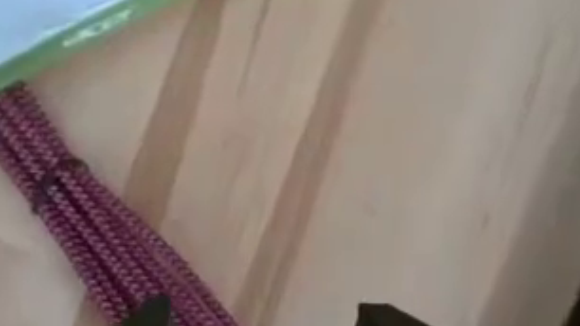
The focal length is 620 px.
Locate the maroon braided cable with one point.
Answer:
(116, 258)

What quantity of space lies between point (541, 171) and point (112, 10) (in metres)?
0.13

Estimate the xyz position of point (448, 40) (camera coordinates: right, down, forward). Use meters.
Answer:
(0.044, -0.034, 0.184)

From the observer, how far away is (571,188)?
0.619 feet

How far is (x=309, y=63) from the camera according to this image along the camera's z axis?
17.9 centimetres

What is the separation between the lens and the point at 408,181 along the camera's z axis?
0.599 ft

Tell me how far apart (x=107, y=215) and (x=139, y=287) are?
0.074 feet

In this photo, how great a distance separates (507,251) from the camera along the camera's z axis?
0.19 metres

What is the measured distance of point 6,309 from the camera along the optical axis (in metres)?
0.17

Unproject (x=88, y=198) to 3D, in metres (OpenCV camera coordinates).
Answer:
(-0.057, 0.010, 0.169)

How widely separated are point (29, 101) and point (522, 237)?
0.15 metres

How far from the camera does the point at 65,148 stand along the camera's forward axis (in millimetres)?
170

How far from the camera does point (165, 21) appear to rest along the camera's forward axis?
6.88 inches

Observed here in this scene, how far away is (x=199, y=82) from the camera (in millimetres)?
176

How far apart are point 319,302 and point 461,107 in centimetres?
6.9
